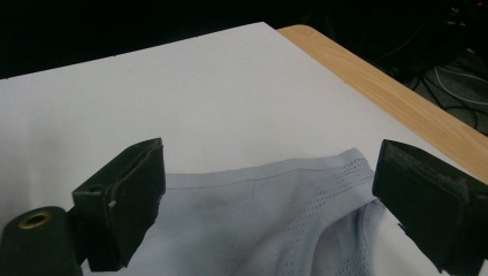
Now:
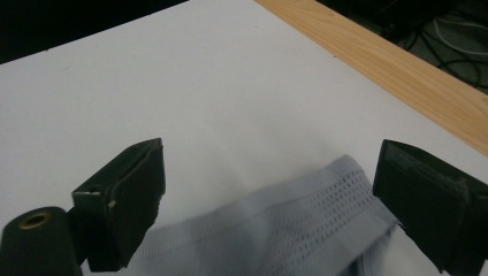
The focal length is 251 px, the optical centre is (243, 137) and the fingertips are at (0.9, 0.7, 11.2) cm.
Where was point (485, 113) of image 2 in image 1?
[464, 138]
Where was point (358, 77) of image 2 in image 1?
[363, 100]
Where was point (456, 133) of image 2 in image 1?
[440, 150]
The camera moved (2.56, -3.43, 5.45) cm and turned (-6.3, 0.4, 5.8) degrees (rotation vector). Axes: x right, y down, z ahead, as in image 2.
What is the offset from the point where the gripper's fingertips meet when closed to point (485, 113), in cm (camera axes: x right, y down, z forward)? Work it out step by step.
Match in image 1: (464, 138)
Lens distortion: small
Without the rotation = (464, 138) rotated by (6.3, -0.4, -5.8) degrees = (461, 88)
Parallax in y = 88 − 113 = -25 px
Pixels from centre = 88 − 137 = -49 px
Depth = (focal length × move down − pixels from centre × move ahead) ÷ parallax = (251 × (-3.43) − (-49) × 5.45) ÷ (-25) = (-860.93 − (-267.05)) ÷ (-25) = -593.88 ÷ (-25) = 23.8 cm
Right of the camera ≈ 23.1 cm
Down from the camera ≈ -2.3 cm
From the fingertips = (right, down, depth) − fingertips = (23.1, -2.3, 23.8) − (0.9, 0.7, 11.2) = (22.2, -3.0, 12.6) cm
If I closed now, would that point be between the fingertips? no
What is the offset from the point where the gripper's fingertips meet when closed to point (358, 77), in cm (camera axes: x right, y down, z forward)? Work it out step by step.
Match in image 1: (363, 100)
Lens distortion: small
Without the rotation = (363, 100) rotated by (6.3, -0.4, -5.8) degrees = (358, 59)
Parallax in y = 59 − 77 = -18 px
Pixels from centre = 59 − 137 = -78 px
Depth = (focal length × move down − pixels from centre × move ahead) ÷ parallax = (251 × (-3.43) − (-78) × 5.45) ÷ (-18) = (-860.93 − (-425.1)) ÷ (-18) = -435.83 ÷ (-18) = 24.2 cm
Right of the camera = (x − centre x) × depth ÷ focal length = (358 − 243) × 24.2 ÷ 251 = 11.1 cm
Down from the camera = (y − centre y) × depth ÷ focal length = (77 − 137) × 24.2 ÷ 251 = -5.8 cm
From the fingertips = (right, down, depth) − fingertips = (11.1, -5.8, 24.2) − (0.9, 0.7, 11.2) = (10.2, -6.5, 13.0) cm
If I closed now, would that point be between the fingertips? no
